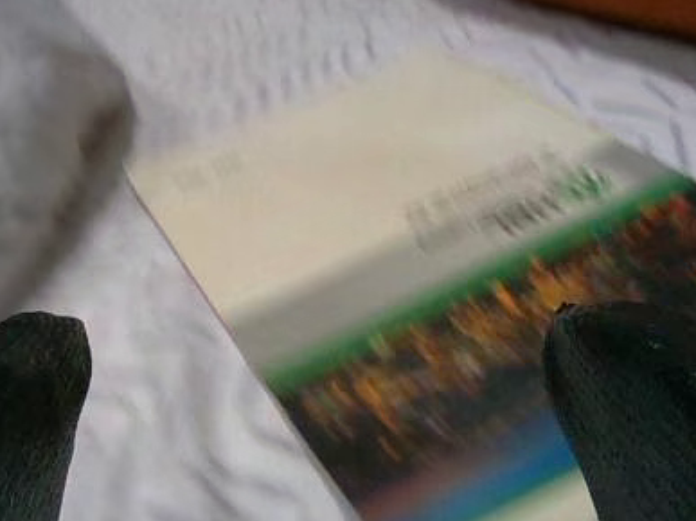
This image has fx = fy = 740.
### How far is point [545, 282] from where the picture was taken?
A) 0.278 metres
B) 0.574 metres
A

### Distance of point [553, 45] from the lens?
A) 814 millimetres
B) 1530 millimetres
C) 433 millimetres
C

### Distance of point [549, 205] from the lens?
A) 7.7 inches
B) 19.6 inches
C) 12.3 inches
C

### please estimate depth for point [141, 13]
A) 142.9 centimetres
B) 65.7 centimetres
B

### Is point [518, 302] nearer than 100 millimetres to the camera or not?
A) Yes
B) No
B

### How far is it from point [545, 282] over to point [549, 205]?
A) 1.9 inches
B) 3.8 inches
A

